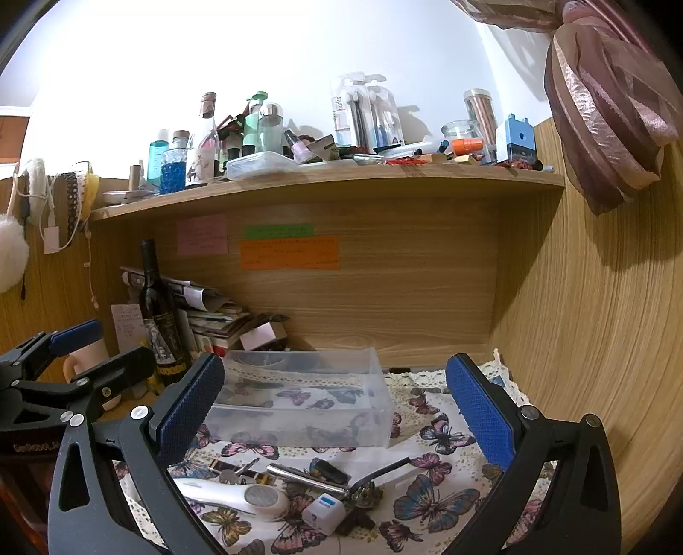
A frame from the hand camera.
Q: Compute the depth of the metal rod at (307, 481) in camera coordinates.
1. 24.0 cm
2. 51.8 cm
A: 1.
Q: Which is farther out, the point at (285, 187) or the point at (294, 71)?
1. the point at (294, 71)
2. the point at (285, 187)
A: 1.
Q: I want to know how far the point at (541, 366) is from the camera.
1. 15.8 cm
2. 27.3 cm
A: 2.
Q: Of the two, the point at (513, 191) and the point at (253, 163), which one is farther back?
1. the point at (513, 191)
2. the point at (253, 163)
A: 1.
